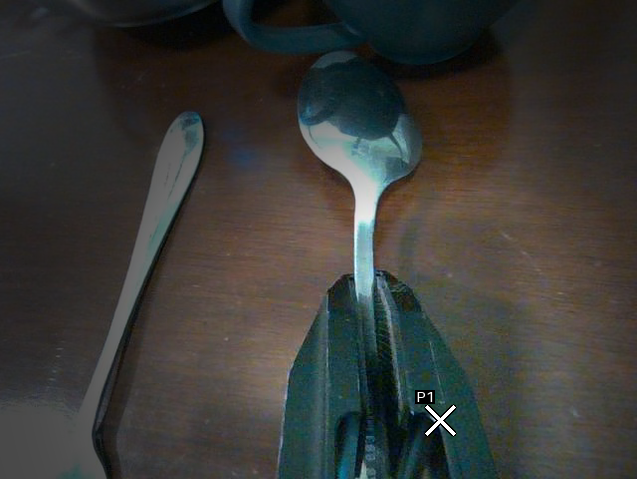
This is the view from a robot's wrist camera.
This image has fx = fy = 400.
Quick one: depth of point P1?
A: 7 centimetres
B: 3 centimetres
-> A
